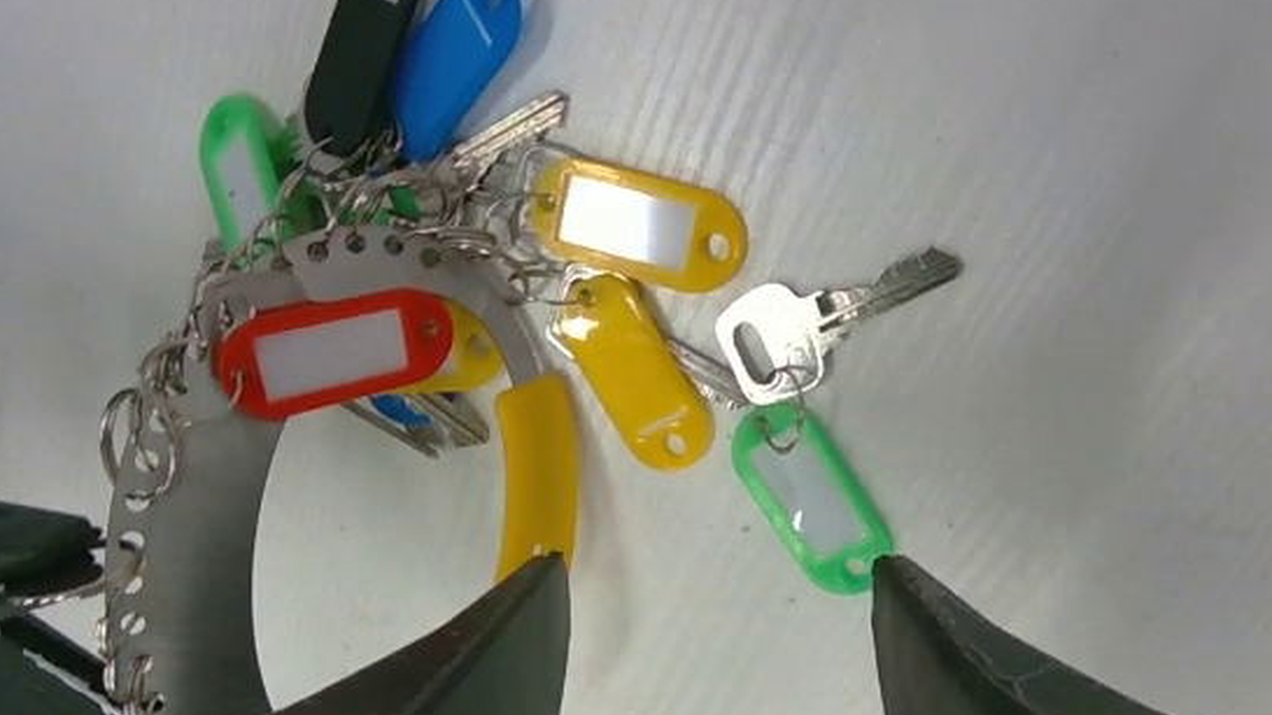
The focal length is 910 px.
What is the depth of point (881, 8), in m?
0.173
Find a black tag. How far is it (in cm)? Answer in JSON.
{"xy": [345, 108], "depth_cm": 20.4}
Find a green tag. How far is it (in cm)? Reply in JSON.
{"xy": [807, 490], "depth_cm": 20.9}
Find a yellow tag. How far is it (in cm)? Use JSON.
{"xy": [609, 217], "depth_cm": 19.8}
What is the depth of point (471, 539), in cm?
24.3
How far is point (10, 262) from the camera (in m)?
0.262
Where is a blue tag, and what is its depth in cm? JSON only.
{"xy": [464, 38], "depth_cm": 19.3}
